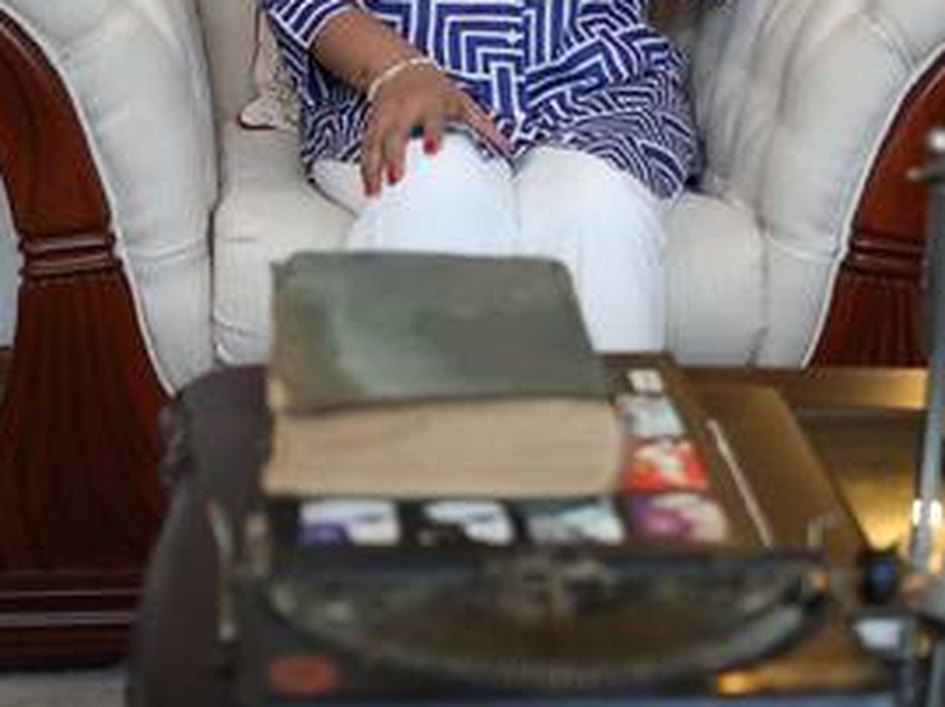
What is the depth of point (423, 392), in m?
1.07
